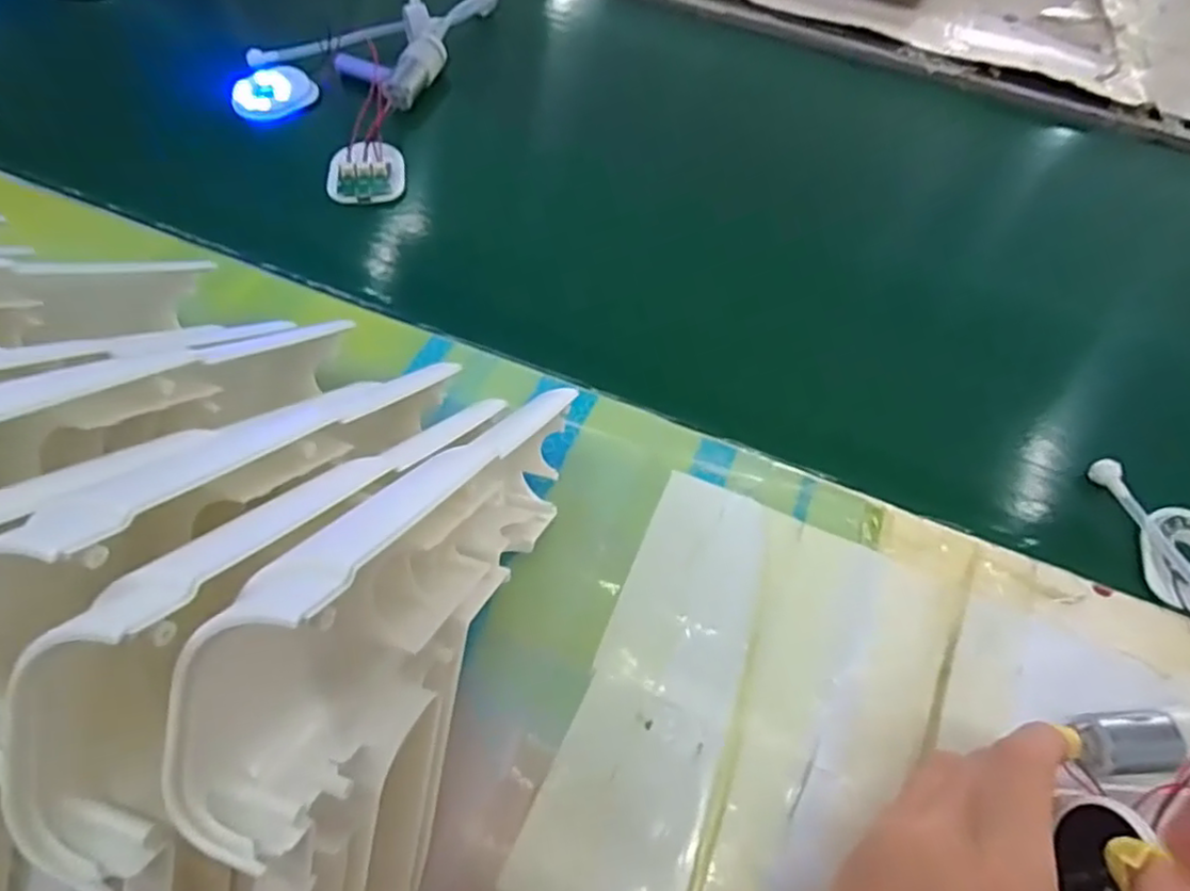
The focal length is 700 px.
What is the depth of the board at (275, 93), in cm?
51.0
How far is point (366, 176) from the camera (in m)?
0.465
